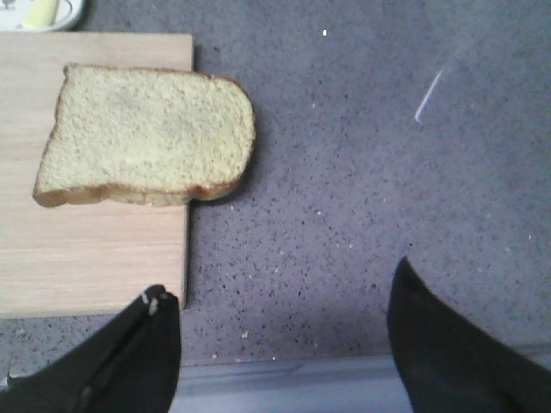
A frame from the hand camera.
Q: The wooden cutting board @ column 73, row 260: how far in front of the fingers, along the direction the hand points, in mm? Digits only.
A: 143
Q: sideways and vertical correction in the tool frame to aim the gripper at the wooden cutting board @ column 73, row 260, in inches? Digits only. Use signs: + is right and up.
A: [-5.2, -2.5]
